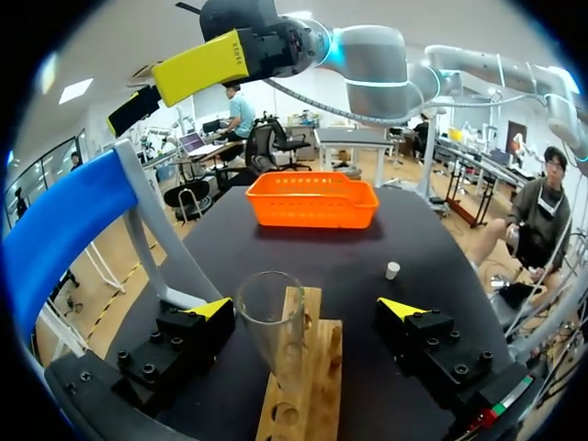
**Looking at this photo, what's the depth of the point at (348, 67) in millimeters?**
Roughly 207 mm.

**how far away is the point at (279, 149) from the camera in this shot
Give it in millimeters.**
Estimated at 2749 mm.

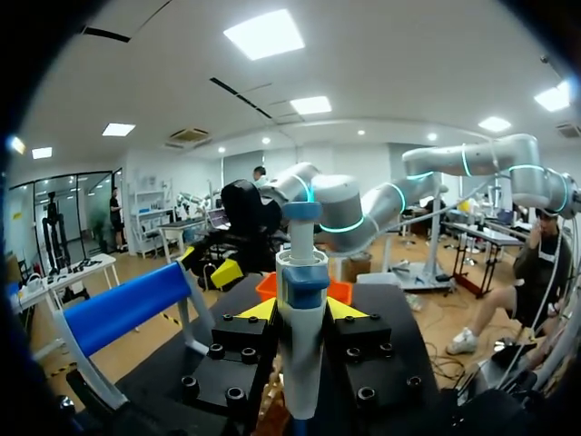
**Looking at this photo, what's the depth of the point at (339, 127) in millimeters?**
Roughly 3681 mm.

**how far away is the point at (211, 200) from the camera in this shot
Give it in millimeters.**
Estimated at 3043 mm.

